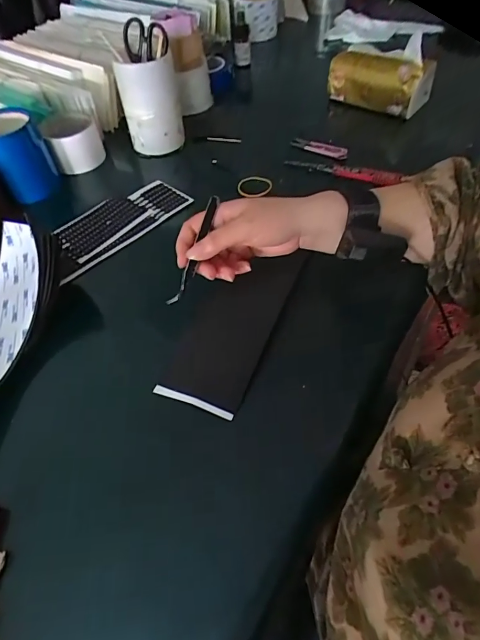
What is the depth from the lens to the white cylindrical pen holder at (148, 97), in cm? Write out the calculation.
Opposite edges: (142, 62), (160, 156)
Physical size across the line of sight ≈ 15.4 cm
Size in the image = √((160 - 142)² + (156 - 62)²) = 96 px
Focal length ≈ 410 px
Distance = focal length · physical size / size in the image = 410 · 15.4 / 96 = 65.8 cm
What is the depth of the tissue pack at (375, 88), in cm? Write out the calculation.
Opposite edges: (328, 75), (431, 90)
Physical size across the line of sight ≈ 18.3 cm
Size in the image = √((431 - 328)² + (90 - 75)²) = 104 px
Distance = focal length · physical size / size in the image = 410 · 18.3 / 104 = 72.1 cm
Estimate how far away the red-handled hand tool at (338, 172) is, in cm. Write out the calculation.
Opposite edges: (284, 162), (400, 182)
Physical size across the line of sight ≈ 17.5 cm
Size in the image = √((400 - 284)² + (182 - 162)²) = 118 px
Distance = focal length · physical size / size in the image = 410 · 17.5 / 118 = 60.8 cm
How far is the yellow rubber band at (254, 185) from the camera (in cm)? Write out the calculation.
Opposite edges: (236, 186), (272, 186)
Physical size across the line of sight ≈ 5.3 cm
Size in the image = 272 - 236 = 36 px
Distance = focal length · physical size / size in the image = 410 · 5.3 / 36 = 60.4 cm
